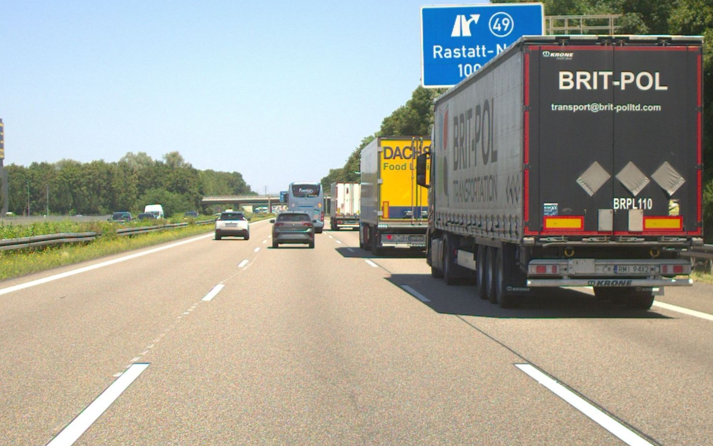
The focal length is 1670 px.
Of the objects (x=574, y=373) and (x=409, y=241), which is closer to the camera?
(x=574, y=373)

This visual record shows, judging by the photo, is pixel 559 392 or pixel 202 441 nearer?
pixel 202 441

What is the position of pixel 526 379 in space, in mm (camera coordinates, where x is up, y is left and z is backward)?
(-1429, -1562, -15334)

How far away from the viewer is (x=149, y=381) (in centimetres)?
1490

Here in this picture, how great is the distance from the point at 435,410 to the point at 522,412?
68 cm

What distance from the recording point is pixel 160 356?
17355 millimetres

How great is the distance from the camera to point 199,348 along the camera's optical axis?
18385 mm

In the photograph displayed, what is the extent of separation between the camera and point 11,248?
1737 inches

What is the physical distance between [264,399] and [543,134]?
1018 cm

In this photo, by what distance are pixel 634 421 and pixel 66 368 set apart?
6.08 m

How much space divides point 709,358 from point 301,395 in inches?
220

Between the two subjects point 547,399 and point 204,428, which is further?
point 547,399

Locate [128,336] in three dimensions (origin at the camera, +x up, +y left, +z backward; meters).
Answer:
(-1.36, 2.75, -20.02)

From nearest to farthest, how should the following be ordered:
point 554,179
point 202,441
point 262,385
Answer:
point 202,441, point 262,385, point 554,179

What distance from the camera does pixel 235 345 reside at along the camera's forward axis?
1918 cm

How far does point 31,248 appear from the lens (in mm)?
47646

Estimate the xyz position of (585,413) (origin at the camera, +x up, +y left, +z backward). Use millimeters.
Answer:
(-1463, -1773, -12929)

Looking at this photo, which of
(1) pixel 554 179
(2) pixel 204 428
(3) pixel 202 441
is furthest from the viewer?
(1) pixel 554 179

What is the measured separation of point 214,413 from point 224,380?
251 centimetres

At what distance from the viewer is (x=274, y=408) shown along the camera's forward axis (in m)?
13.0

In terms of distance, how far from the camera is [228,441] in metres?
11.1

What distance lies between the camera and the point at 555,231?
22.3m

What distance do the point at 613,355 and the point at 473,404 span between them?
5.08 metres
